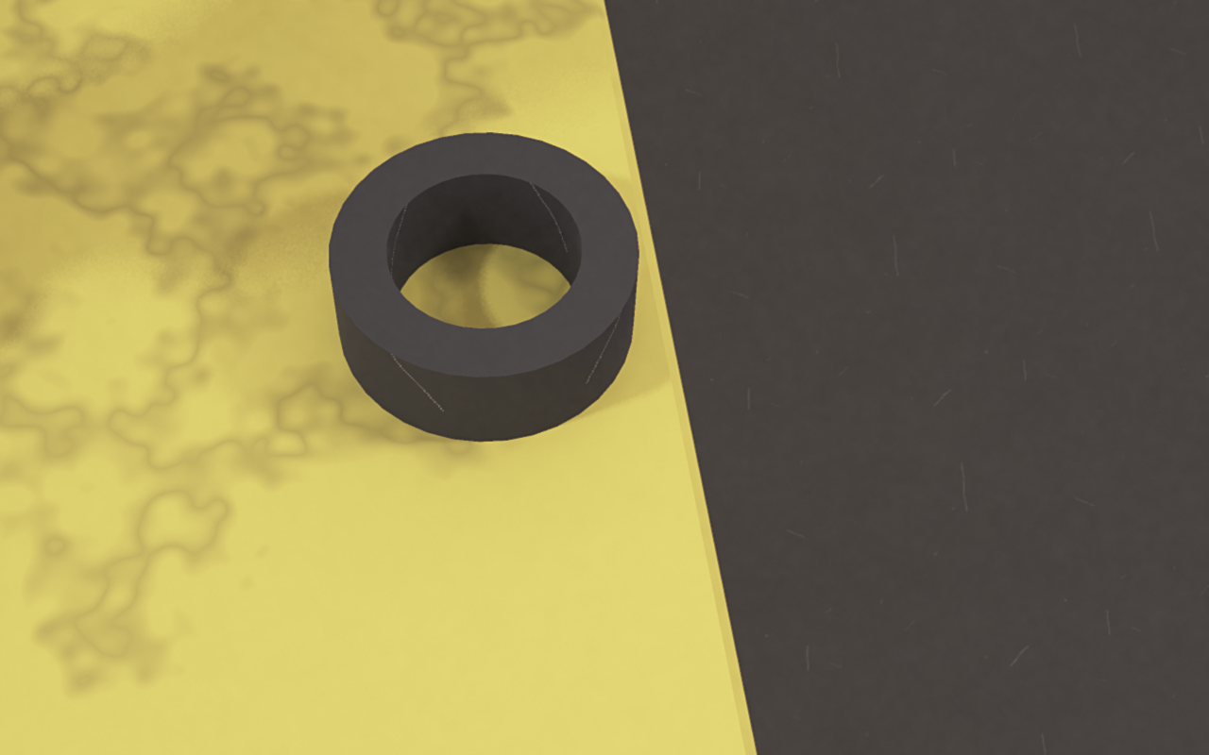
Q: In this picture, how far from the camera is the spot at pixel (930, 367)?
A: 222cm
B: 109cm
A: B
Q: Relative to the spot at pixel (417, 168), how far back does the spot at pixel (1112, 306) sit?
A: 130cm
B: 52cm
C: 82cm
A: C
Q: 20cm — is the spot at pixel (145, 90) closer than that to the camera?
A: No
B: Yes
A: A
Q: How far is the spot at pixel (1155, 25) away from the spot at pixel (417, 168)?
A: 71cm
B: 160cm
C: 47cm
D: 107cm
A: D
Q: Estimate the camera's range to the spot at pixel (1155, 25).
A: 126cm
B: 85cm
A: A
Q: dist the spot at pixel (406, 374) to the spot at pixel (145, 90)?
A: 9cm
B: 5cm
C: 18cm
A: A
